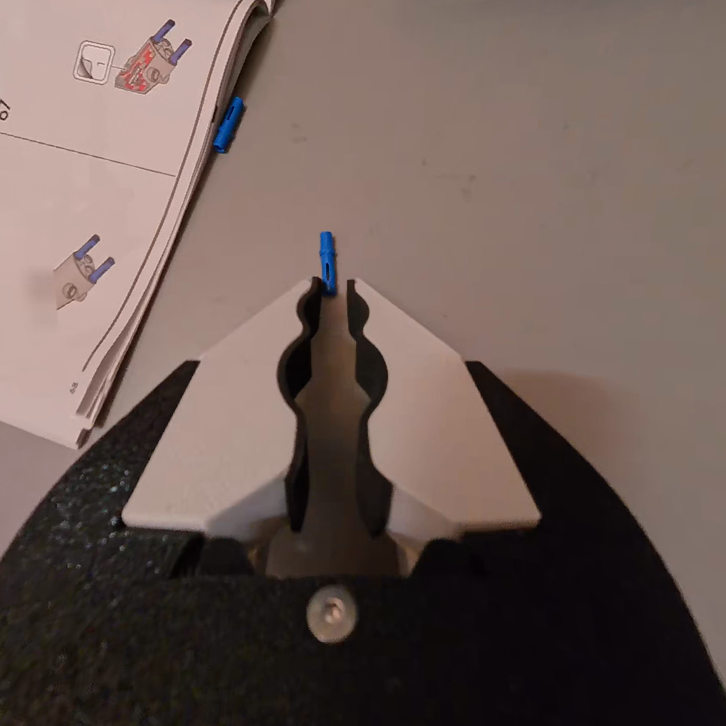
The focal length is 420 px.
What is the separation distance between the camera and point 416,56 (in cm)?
16.7

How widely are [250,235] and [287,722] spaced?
0.473 feet

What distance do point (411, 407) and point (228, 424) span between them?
3.6 centimetres

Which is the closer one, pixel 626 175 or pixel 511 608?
pixel 511 608

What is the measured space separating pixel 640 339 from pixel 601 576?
112mm

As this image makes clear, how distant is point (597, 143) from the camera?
16.0 centimetres

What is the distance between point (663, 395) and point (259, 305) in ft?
0.46

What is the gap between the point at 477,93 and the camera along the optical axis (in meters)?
0.16

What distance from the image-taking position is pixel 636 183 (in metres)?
0.16

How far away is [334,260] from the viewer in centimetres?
15.3

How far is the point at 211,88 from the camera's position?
0.15 metres

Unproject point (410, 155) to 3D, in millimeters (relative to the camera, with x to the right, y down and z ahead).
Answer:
(18, -84, 160)

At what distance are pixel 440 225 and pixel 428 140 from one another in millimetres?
38

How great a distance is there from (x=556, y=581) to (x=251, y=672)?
0.135 feet

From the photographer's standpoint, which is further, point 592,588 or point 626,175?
point 626,175

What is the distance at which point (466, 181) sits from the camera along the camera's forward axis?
0.518ft

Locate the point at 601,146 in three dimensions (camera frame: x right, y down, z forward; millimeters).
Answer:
(91, -85, 160)

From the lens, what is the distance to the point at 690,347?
14.8 cm

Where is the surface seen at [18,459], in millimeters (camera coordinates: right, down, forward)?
(-121, 32, 141)

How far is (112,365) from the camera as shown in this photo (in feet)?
0.48
